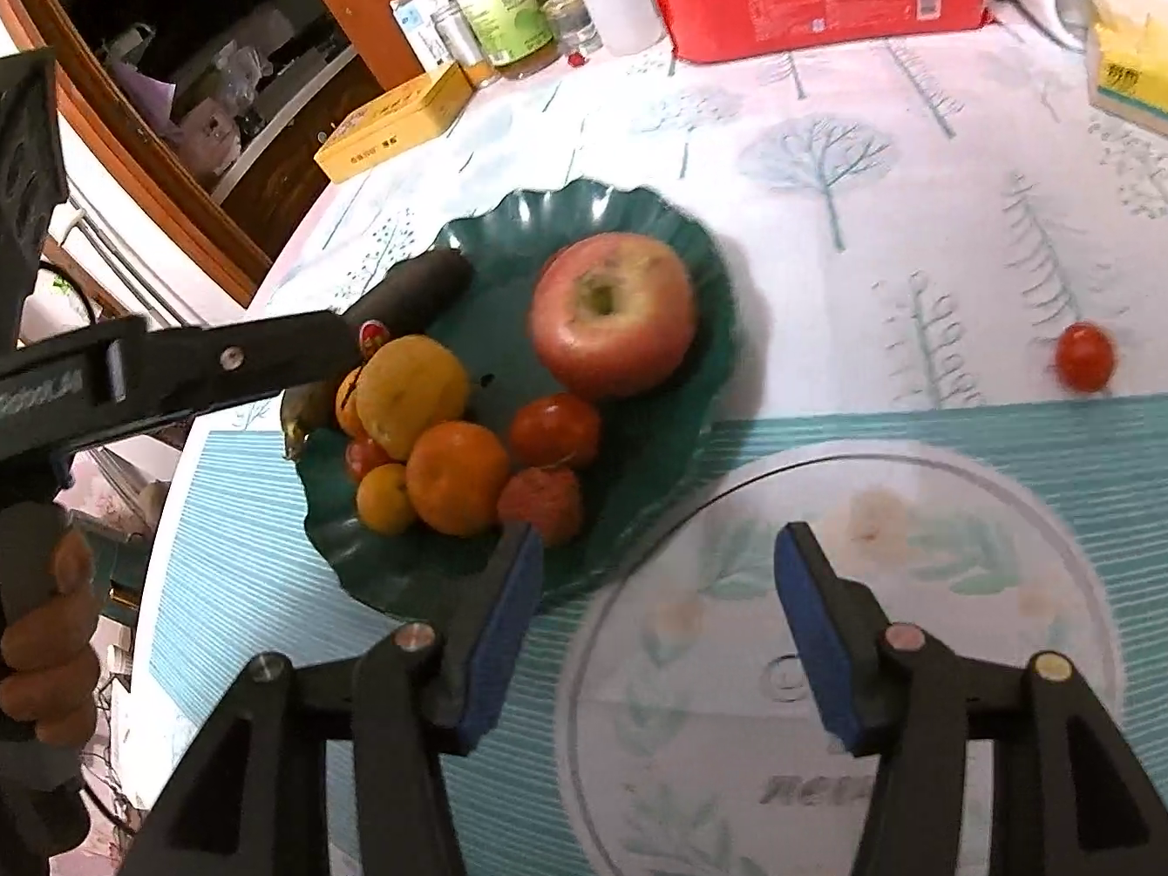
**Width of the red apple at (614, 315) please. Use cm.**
Around 6.1 cm across.

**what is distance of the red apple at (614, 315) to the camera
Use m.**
Around 0.185 m.

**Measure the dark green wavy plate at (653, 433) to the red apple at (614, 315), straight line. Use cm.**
Around 4.9 cm, point to point.

